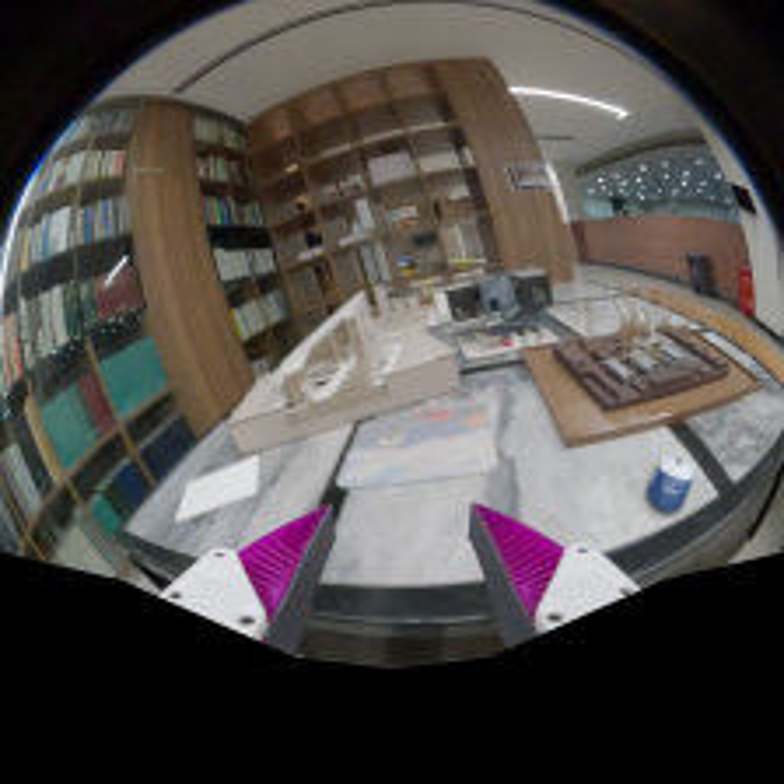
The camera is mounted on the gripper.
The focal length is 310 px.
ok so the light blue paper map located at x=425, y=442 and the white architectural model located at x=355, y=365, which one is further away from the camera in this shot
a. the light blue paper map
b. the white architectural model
b

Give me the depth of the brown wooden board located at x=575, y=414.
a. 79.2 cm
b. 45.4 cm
b

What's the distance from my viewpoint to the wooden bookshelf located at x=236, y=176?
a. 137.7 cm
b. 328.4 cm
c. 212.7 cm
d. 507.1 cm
c

